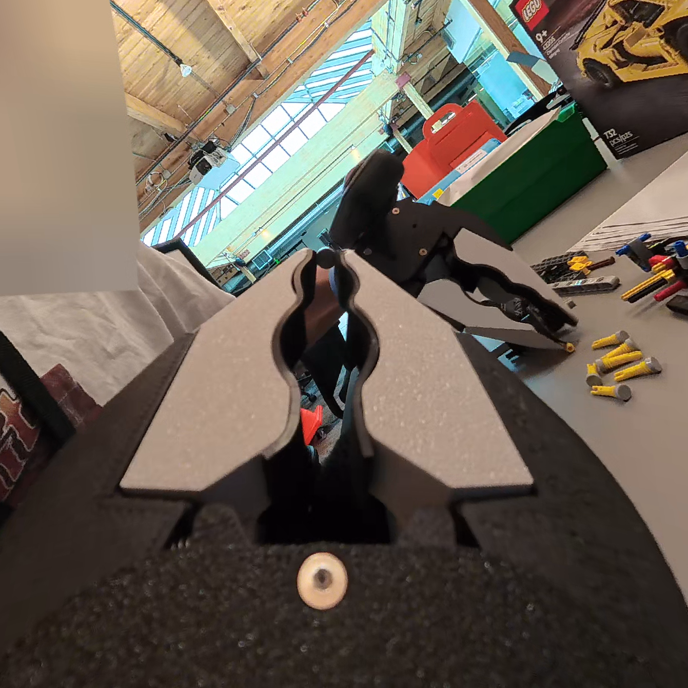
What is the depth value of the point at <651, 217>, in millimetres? 354 mm
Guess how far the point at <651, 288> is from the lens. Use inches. 10.4 in
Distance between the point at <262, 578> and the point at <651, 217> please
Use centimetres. 43.1 cm
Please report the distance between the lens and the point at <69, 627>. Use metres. 0.049 m
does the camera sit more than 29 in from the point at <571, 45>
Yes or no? no
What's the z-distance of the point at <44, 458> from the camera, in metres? 0.256 m
